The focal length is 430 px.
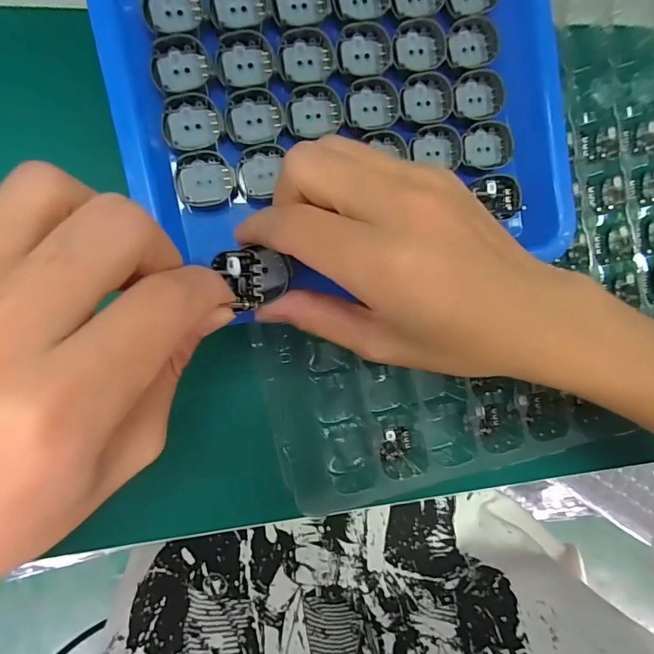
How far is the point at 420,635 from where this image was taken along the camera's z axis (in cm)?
27.4

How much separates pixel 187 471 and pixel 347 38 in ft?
0.783

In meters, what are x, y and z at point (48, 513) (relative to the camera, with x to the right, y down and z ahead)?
(-0.073, 0.049, 0.112)

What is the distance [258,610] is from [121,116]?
0.286 metres

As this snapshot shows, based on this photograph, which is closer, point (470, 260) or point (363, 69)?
point (470, 260)

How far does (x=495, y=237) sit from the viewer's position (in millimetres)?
158

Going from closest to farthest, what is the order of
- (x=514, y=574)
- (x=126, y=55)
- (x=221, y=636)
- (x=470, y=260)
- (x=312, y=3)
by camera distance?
(x=470, y=260), (x=126, y=55), (x=312, y=3), (x=221, y=636), (x=514, y=574)

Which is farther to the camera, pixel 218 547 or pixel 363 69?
pixel 218 547

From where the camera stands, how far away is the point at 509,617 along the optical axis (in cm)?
25.9

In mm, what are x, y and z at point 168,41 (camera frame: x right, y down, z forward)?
(-73, -132, 197)

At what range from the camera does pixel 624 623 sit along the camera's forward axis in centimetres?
21.4

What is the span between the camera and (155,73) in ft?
0.650

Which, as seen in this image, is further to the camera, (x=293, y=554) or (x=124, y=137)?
(x=293, y=554)

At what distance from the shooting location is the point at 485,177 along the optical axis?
0.743 ft

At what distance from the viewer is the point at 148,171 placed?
18.8cm

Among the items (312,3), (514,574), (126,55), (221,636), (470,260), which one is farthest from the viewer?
(514,574)

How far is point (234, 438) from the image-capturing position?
24.3 cm

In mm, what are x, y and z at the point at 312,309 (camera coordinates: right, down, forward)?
(-6, -7, 171)

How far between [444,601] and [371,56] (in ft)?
1.119

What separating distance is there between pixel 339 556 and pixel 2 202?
29.0 cm

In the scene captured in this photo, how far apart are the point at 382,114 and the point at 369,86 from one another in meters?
0.015

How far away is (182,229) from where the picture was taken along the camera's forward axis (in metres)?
0.209

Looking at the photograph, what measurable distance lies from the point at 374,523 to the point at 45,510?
0.254 m
